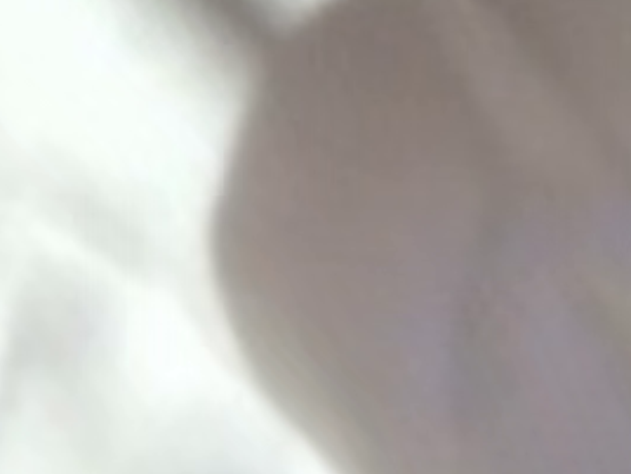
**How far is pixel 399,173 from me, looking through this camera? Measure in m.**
Roughly 0.076 m from the viewpoint.

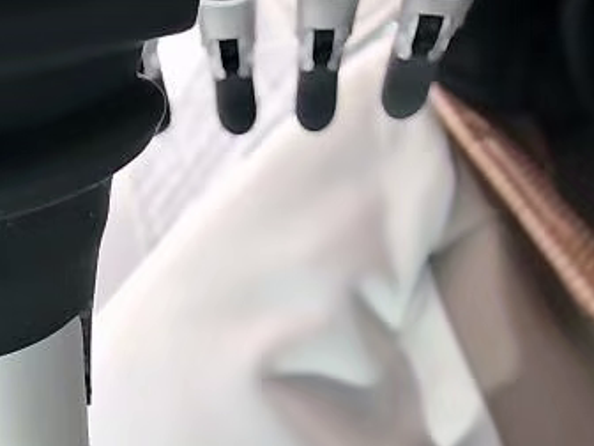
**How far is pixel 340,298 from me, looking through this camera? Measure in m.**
Roughly 0.373 m from the viewpoint.

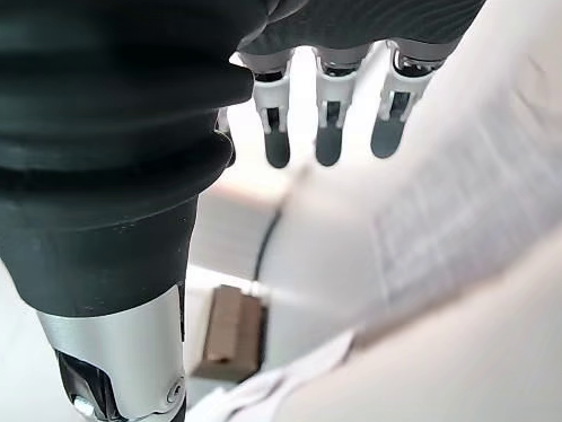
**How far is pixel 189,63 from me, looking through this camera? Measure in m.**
Roughly 0.064 m from the viewpoint.

